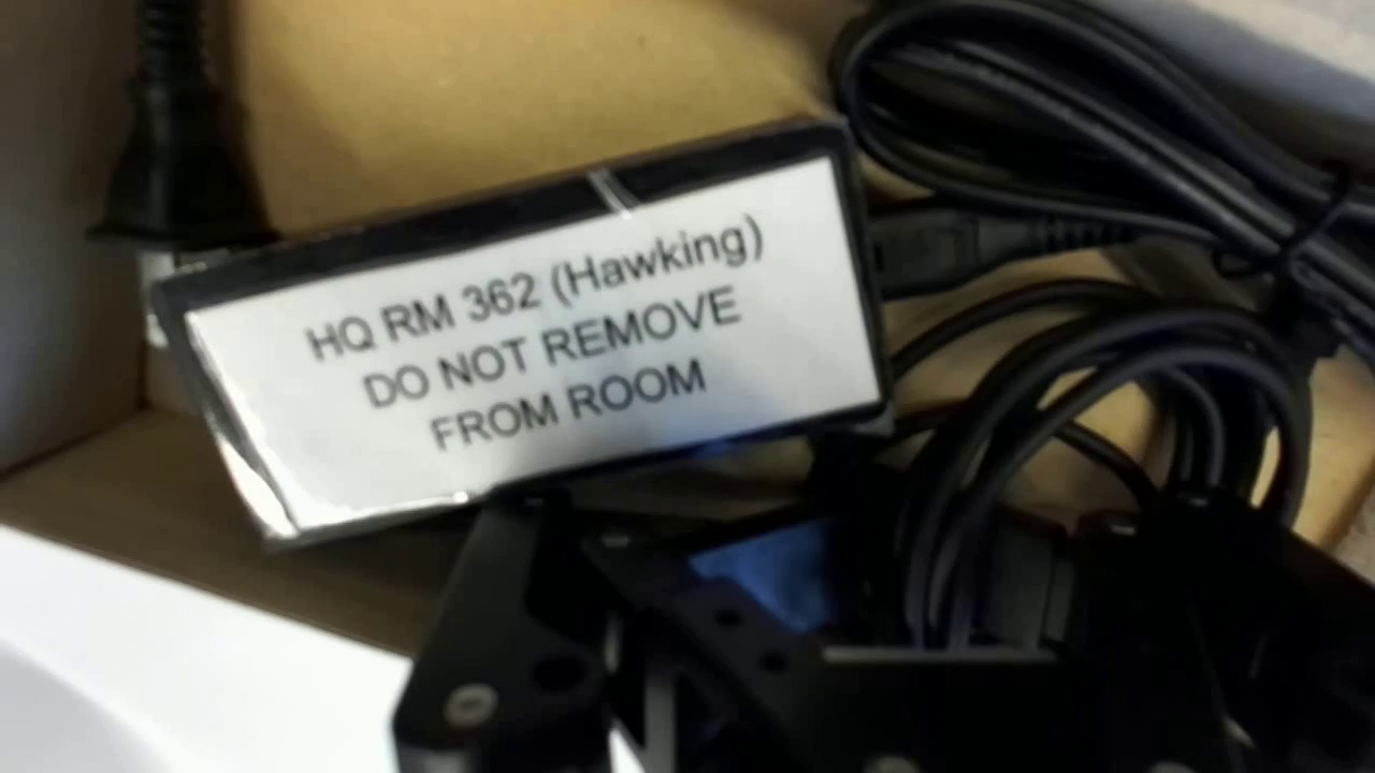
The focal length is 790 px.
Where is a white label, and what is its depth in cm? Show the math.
Location: (647, 331)
Edge pixels: (240, 425), (856, 279)
Apparent size = √((856 - 240)² + (425 - 279)²) = 633 px
Real size ≈ 10.2 cm
Depth = focal length · real size / apparent size = 790 · 10.2 / 633 = 12.7 cm
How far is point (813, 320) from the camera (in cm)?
12.7
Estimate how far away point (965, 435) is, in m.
0.141
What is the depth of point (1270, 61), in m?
0.129
